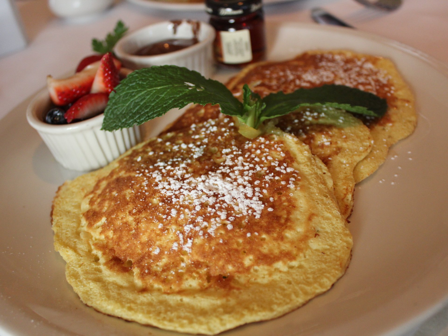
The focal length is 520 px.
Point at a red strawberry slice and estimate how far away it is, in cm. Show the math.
Position in the image: (71, 86)
Endpoints: (50, 96), (96, 72)
Span in the image = √((96 - 50)² + (96 - 72)²) = 52 px
Actual span ≈ 2.8 cm
Depth = focal length · actual span / span in the image = 520 · 2.8 / 52 = 28.0 cm
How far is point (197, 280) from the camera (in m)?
0.21
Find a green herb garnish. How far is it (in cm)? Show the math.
Position in the image: (200, 90)
Endpoints: (110, 96), (386, 103)
Span in the image = √((386 - 110)² + (103 - 96)²) = 276 px
Actual span ≈ 13.3 cm
Depth = focal length · actual span / span in the image = 520 · 13.3 / 276 = 25.1 cm
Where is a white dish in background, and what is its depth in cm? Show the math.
Position in the image: (177, 57)
Endpoints: (115, 47), (211, 47)
Span in the image = 211 - 115 = 96 px
Actual span ≈ 6.1 cm
Depth = focal length · actual span / span in the image = 520 · 6.1 / 96 = 33.0 cm
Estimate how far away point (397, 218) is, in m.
0.23
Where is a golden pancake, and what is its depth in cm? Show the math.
Position in the image: (346, 75)
Endpoints: (248, 66), (416, 121)
Span in the image = √((416 - 248)² + (121 - 66)²) = 177 px
Actual span ≈ 10.0 cm
Depth = focal length · actual span / span in the image = 520 · 10.0 / 177 = 29.4 cm
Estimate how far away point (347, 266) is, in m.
0.21
